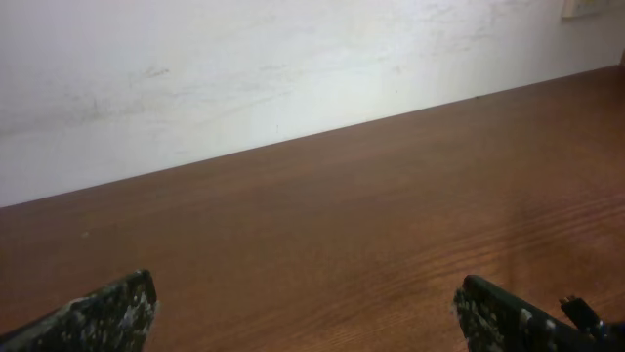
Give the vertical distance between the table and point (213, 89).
13 cm

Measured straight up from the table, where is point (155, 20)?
25 cm

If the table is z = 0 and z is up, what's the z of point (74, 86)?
17 cm

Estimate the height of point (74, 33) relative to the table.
24 cm

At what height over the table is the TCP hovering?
17 cm

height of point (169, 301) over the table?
0 cm

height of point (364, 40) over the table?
16 cm

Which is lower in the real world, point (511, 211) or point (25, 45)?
point (511, 211)

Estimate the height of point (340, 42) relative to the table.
17 cm

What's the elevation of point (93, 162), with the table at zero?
4 cm

